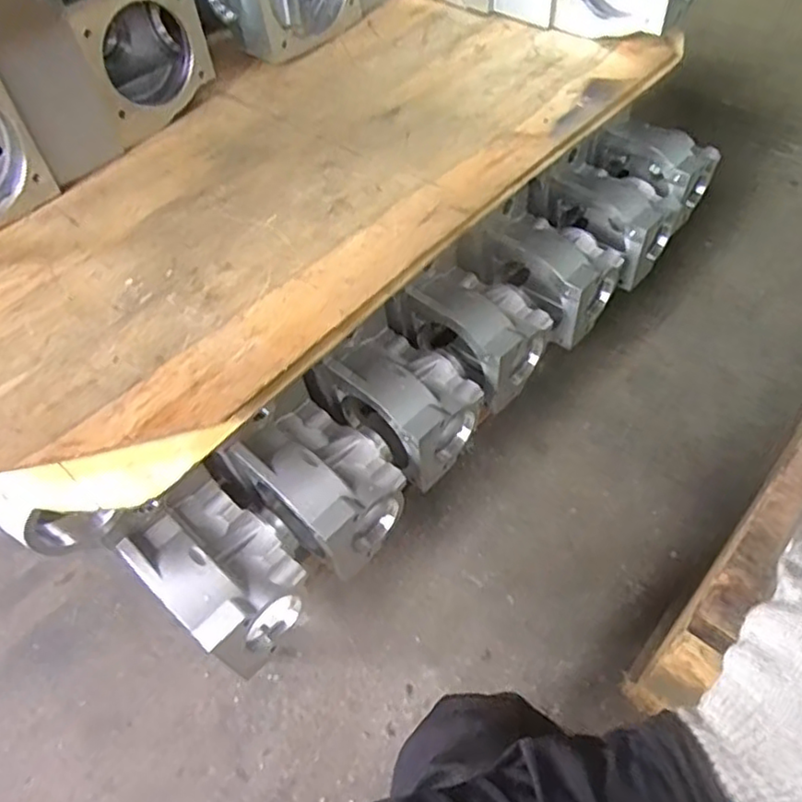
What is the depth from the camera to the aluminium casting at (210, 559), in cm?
78.1
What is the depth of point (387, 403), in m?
0.839
